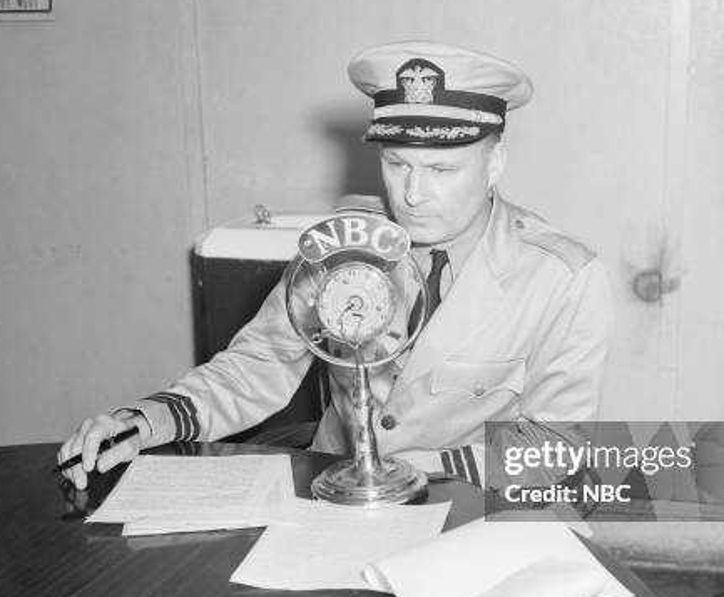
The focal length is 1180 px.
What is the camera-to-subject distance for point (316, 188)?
3190 millimetres

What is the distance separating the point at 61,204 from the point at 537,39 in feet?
4.55

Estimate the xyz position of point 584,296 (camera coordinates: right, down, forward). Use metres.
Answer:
(0.40, 0.00, 2.09)

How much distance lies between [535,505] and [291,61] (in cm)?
173

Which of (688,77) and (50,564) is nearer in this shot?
(50,564)

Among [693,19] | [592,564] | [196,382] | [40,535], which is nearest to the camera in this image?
[592,564]

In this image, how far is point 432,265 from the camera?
2105mm

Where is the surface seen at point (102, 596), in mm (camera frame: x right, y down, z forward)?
(-296, 340, 1346)

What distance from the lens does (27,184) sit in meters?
3.34

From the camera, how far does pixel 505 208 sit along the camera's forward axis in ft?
7.14

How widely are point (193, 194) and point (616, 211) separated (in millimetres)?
1143

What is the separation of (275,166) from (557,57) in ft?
2.63

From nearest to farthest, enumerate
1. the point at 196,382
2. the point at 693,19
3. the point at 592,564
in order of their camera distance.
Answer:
1. the point at 592,564
2. the point at 196,382
3. the point at 693,19

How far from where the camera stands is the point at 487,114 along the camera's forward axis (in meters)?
1.98

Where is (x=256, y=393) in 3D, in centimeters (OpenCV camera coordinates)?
(-19, 17, 216)

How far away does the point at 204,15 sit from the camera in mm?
3165

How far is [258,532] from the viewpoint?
1520mm

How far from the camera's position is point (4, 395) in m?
3.48

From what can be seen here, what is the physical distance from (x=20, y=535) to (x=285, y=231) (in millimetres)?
1470

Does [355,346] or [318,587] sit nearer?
[318,587]

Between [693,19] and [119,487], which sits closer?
[119,487]

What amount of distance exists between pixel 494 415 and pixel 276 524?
0.67 metres

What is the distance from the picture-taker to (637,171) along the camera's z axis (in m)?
3.02
